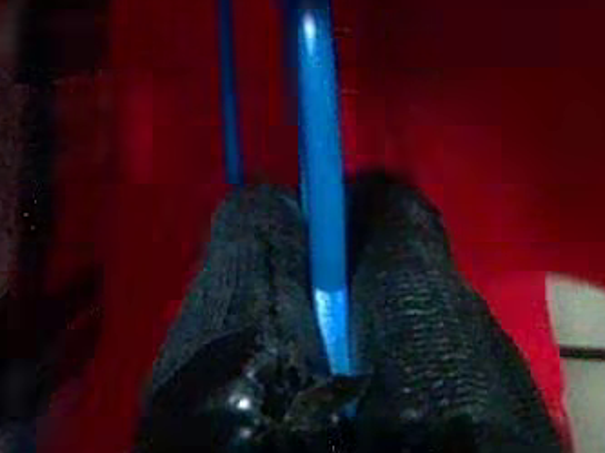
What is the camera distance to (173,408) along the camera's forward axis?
62 mm

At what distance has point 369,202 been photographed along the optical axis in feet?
0.283

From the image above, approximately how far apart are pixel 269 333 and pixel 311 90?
0.097 feet

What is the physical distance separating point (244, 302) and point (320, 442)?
0.014 m

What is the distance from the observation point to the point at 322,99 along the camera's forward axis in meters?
0.082

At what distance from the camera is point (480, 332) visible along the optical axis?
0.226 ft

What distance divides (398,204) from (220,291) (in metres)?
0.024

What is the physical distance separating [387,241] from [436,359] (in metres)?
0.017

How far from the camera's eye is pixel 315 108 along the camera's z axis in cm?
8.2

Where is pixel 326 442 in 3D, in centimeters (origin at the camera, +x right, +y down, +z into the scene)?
(0.2, 1.8, 6.5)

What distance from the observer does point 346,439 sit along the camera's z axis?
0.216 ft

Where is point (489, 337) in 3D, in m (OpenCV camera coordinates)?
(0.017, 0.010, 0.069)

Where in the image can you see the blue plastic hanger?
[324,82]

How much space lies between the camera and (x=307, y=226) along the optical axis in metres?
0.081

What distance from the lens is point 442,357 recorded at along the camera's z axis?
6.6 centimetres
